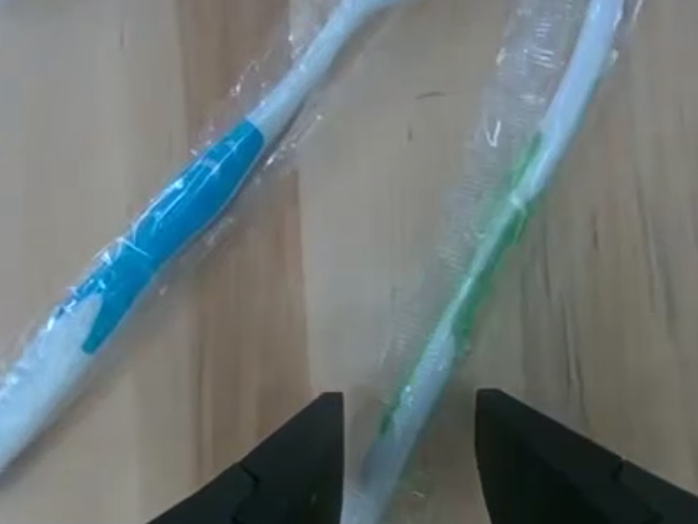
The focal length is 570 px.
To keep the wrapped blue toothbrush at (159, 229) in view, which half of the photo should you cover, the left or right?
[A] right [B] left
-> A
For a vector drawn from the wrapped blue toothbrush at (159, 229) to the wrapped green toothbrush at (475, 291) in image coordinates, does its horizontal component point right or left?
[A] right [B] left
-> A
